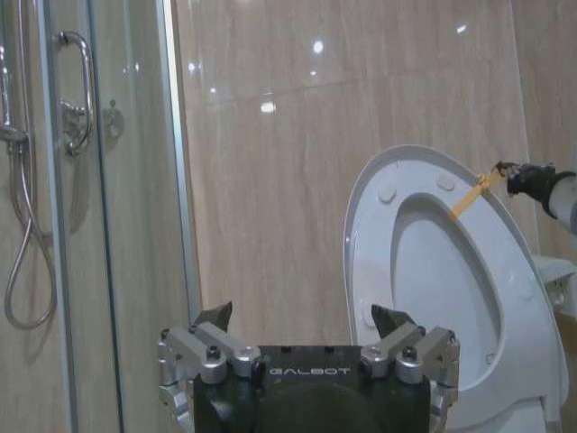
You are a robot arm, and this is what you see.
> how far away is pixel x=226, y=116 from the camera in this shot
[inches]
~36.0 inches
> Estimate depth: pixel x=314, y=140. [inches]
~35.6 inches
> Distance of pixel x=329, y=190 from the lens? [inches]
~35.0 inches
